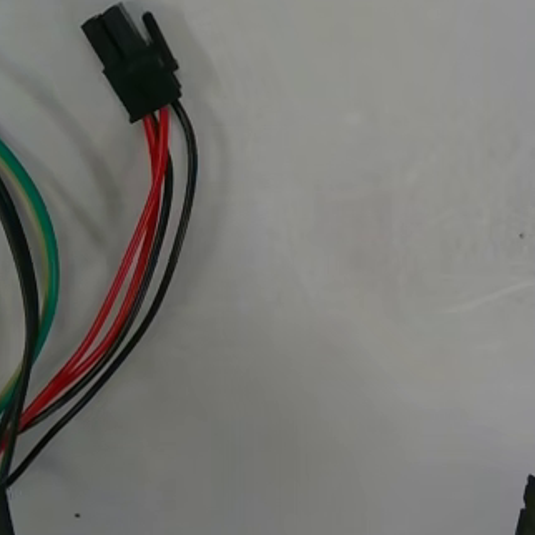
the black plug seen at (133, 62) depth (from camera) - 16.4 centimeters
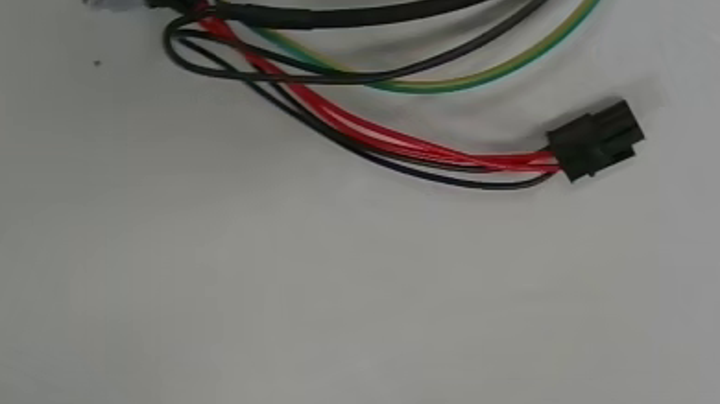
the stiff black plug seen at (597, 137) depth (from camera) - 22.2 centimeters
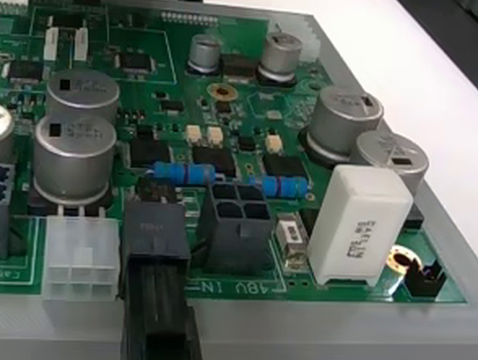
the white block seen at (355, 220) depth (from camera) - 12.3 centimeters
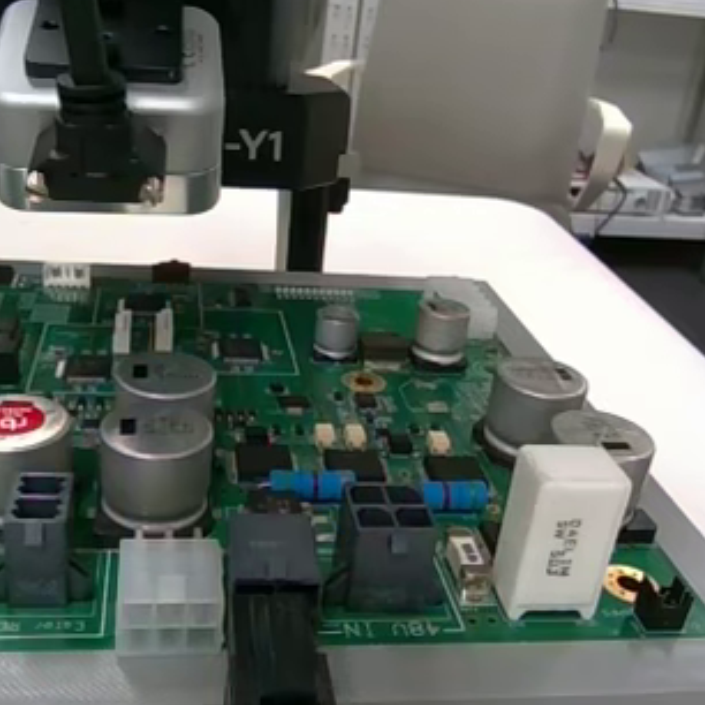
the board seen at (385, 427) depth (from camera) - 17.8 centimeters
